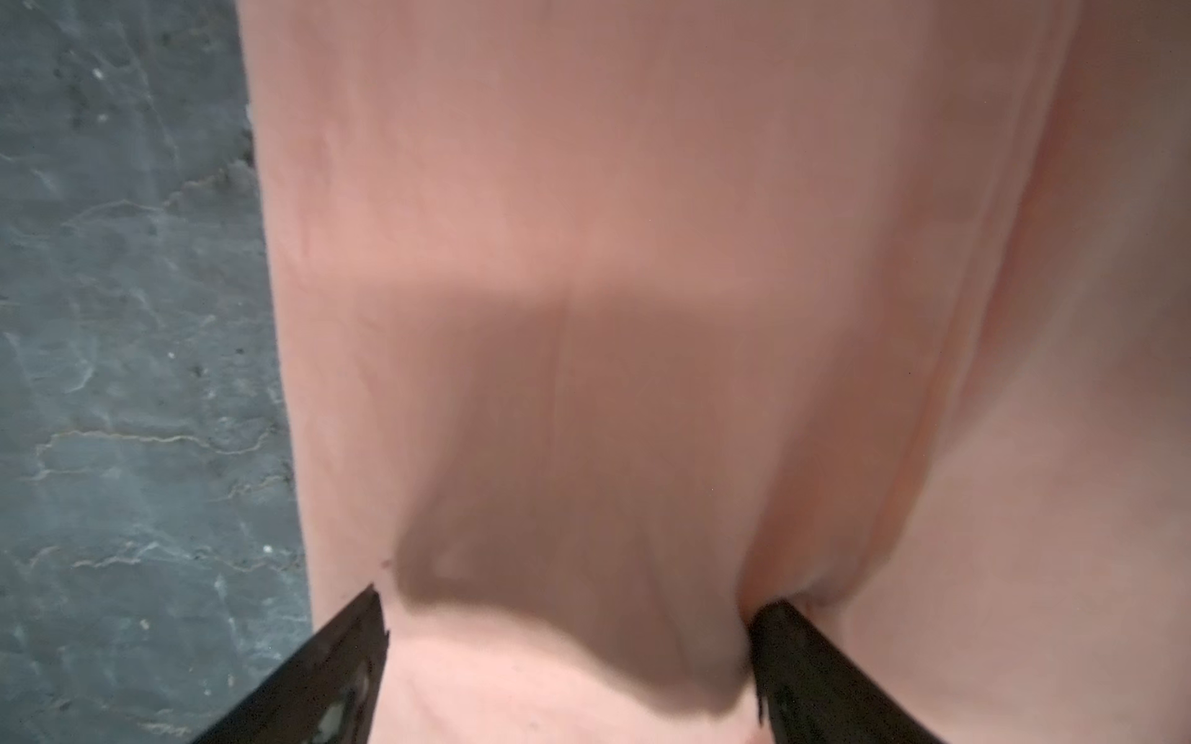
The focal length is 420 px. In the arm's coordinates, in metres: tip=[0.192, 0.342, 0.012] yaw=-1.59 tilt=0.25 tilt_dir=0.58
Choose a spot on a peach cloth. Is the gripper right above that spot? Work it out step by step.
Peach cloth: pixel (734, 287)
Spot straight below the gripper: (568, 594)
Offset right in the picture ≈ 0.032 m
Offset up in the picture ≈ 0.068 m
Picture right, in the arm's axes = (cos(yaw), sin(yaw)) = (cos(-1.59), sin(-1.59)) = (-0.019, -1.000)
Picture up, in the arm's axes = (-sin(yaw), cos(yaw)) = (1.000, -0.019)
Move = offset right × picture right + offset up × picture up = 0.032 × (-0.019, -1.000) + 0.068 × (1.000, -0.019) = (0.067, -0.033) m
New position = tip + move = (0.192, 0.342) + (0.067, -0.033) = (0.259, 0.309) m
Distance to move = √(0.067² + (-0.033)²) = 0.075 m
Lined up (within 0.02 m)? 0.075 ≥ 0.02, so no
